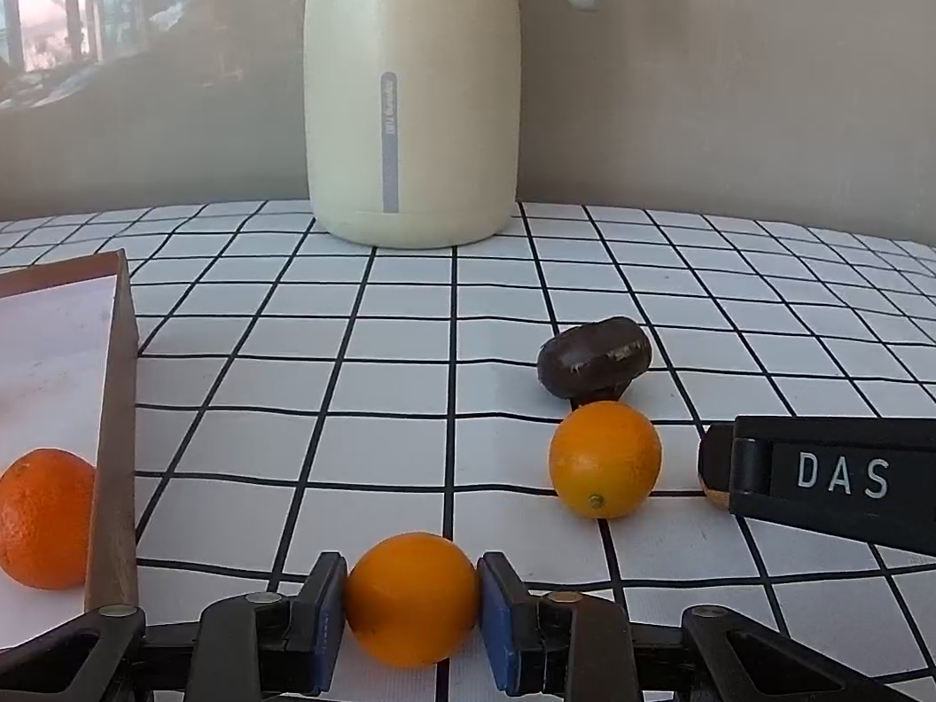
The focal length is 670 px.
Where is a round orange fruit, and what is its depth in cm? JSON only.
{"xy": [412, 598], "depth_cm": 13.0}
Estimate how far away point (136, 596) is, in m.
0.158
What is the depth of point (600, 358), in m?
0.220
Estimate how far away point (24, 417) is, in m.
0.230
